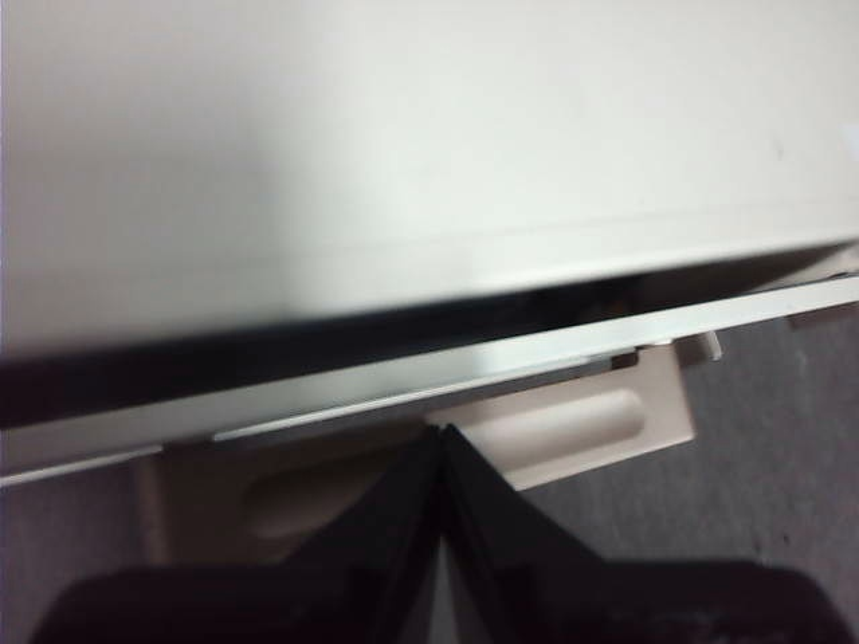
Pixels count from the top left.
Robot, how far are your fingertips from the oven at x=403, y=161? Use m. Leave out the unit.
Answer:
0.064
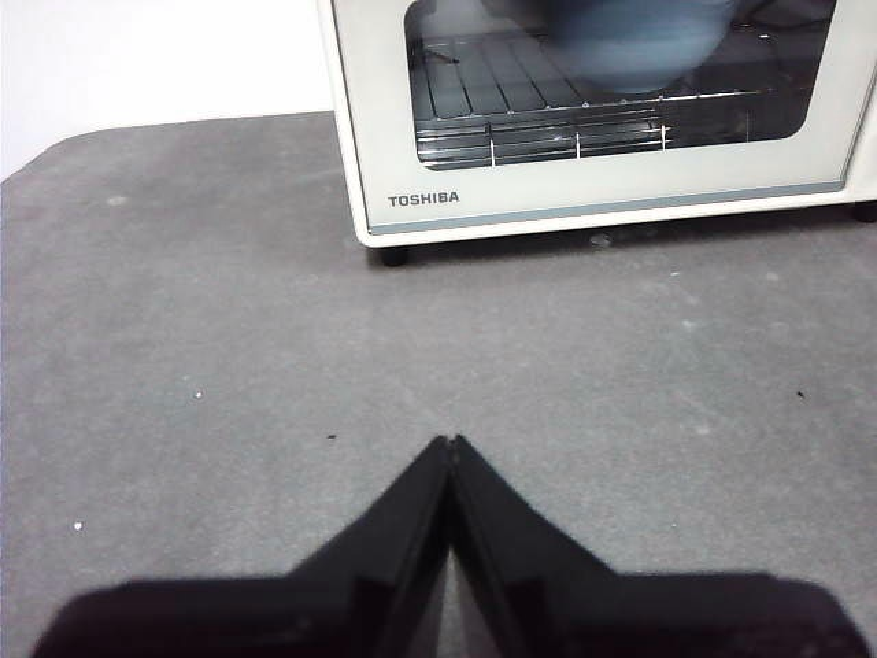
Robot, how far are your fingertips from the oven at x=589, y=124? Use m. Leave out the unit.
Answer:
0.282
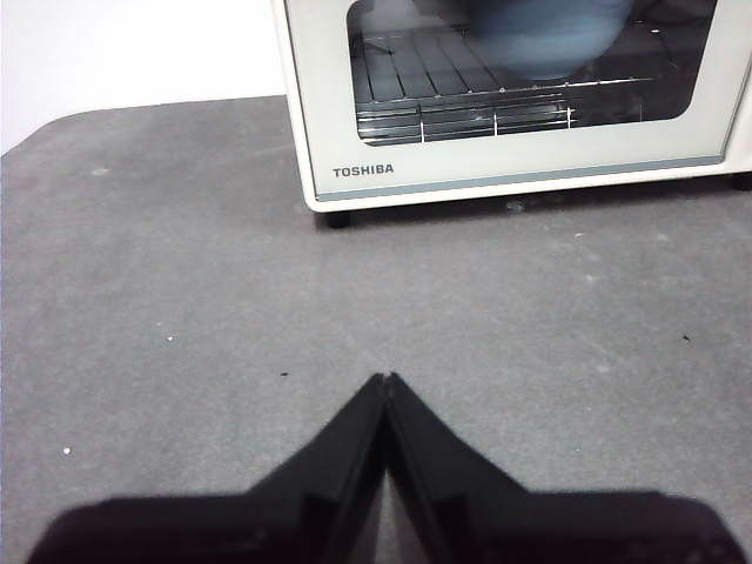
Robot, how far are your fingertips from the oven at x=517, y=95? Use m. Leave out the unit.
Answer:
0.284
